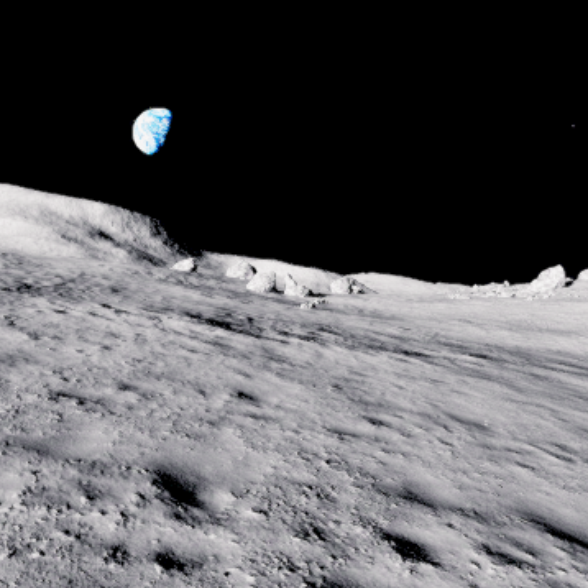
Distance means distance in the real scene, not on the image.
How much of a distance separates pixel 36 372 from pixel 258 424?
13.4 ft

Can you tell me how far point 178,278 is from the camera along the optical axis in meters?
55.6

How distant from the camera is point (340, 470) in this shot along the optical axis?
6.30 m

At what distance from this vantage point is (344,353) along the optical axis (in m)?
15.8

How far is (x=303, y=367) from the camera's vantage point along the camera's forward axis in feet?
42.3

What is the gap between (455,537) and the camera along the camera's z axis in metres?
4.84

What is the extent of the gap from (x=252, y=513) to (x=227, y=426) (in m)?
2.63

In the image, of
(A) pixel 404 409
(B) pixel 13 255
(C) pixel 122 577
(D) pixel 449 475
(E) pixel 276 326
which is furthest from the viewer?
(B) pixel 13 255

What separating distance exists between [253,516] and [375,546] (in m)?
1.16

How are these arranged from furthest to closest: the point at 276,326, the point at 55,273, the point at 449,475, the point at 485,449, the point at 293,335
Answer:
1. the point at 55,273
2. the point at 276,326
3. the point at 293,335
4. the point at 485,449
5. the point at 449,475

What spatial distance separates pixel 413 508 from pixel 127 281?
39.0 metres

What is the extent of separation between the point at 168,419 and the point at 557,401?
9479mm

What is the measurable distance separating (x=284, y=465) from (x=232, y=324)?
46.7 feet

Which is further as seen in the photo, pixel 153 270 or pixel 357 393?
pixel 153 270

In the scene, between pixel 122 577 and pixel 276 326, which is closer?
pixel 122 577

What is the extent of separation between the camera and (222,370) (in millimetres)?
11314

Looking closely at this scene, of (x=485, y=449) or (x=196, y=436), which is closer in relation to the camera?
(x=196, y=436)

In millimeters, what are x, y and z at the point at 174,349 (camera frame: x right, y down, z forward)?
(-2788, 1391, 13183)

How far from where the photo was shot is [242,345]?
15.1 m

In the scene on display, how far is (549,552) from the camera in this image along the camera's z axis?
15.4ft

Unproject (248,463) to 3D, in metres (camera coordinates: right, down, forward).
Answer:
(-0.49, 2.02, 6.21)

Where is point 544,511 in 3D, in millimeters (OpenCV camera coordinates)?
(2909, 2542, 5667)

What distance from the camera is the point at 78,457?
590cm
